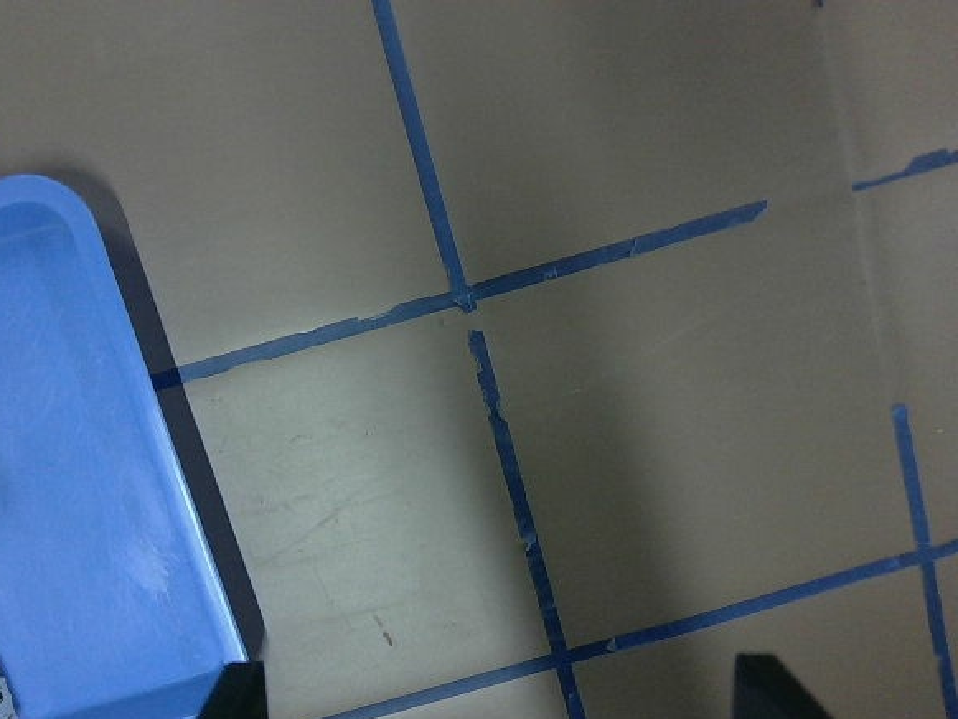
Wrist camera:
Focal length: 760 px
side-to-side offset of the blue tray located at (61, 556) from fingertips
Answer in inches. Answer in JSON. Count right as positive. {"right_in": -9.4}
Would the hand remain short of the blue tray following a 20 in forward move along its axis? Answer in JSON. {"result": false}
